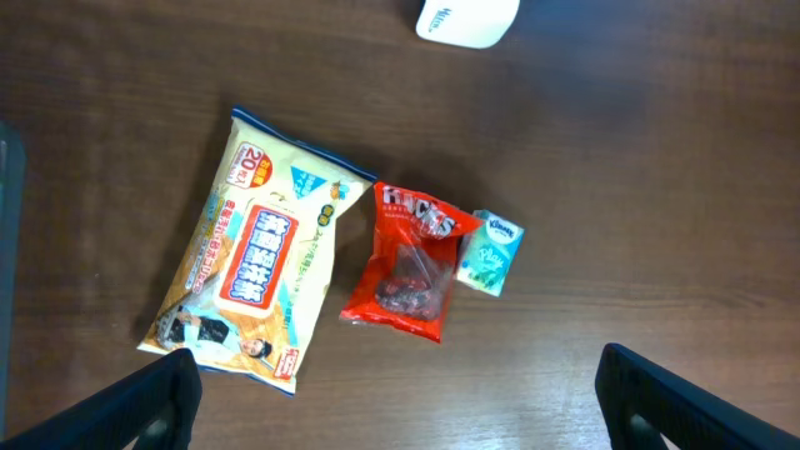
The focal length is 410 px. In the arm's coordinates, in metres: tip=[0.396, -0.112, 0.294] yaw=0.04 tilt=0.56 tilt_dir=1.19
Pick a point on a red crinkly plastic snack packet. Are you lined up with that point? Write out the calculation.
Red crinkly plastic snack packet: at (401, 295)
Spot straight below the gripper: (324, 278)
Gap right in the image ≈ 0.066 m
Gap up in the image ≈ -0.015 m
Image right, in the arm's axes = (cos(yaw), sin(yaw)) = (cos(0.04), sin(0.04)) = (0.999, 0.040)
Image up, in the arm's axes = (-sin(yaw), cos(yaw)) = (-0.040, 0.999)
Move = gap right * image right + gap up * image up = 0.066 * (0.999, 0.040) + (-0.015) * (-0.040, 0.999) = (0.067, -0.012) m
Goal = tip + move = (0.396, -0.112) + (0.067, -0.012) = (0.463, -0.124) m
Length of the move = sqrt(0.067^2 + (-0.012)^2) = 0.068 m
Lined up (within 0.02 m)? 0.068 >= 0.02, so no
